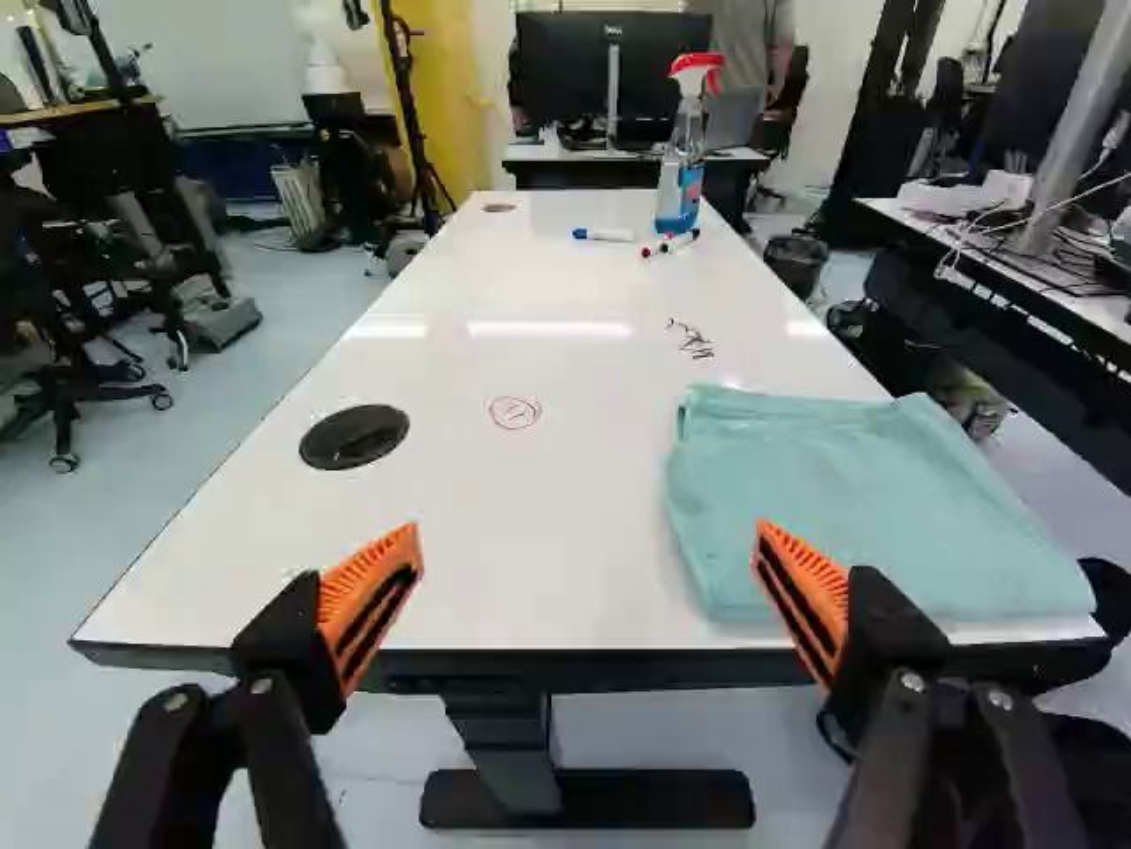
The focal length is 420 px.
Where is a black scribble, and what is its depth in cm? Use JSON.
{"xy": [690, 338], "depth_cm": 50.3}
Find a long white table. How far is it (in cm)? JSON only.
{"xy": [515, 604], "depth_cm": 24.8}
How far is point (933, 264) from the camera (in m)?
0.813
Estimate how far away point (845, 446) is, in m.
0.324
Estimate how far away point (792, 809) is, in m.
0.761
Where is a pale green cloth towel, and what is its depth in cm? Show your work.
Position in the image: (831, 497)
Edge pixels: (666, 504), (1027, 508)
Size in the image = √((1027 − 666)² + (508 − 504)²) = 361 px
Actual size ≈ 24.2 cm
Depth = focal length × actual size / size in the image = 420 × 24.2 / 361 = 28.2 cm
